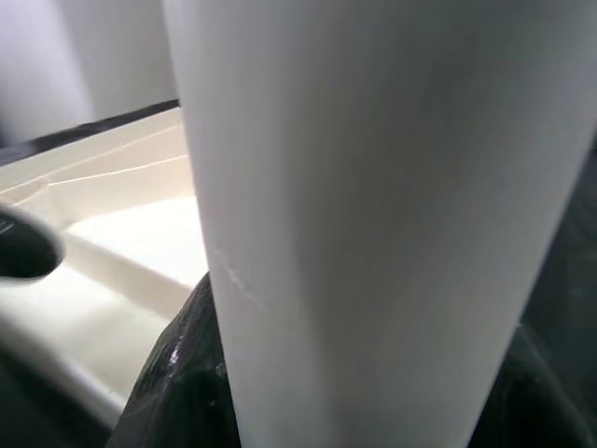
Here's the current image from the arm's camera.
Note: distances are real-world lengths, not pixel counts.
How far would I have to move to get from the spot at (214, 383) to the spot at (465, 151) in a straight line?
approx. 0.050 meters

What's the range from the camera to the spot at (214, 383)?
approx. 0.060 meters

Along the viewing direction, how far away is the spot at (155, 357)?
approx. 0.063 meters

Say the depth of the spot at (465, 151).
approx. 0.046 meters

Please tell me the depth of the spot at (315, 103) as seen from the camera.
approx. 0.045 meters

What's the range from the camera to the spot at (484, 137)?
approx. 0.046 meters

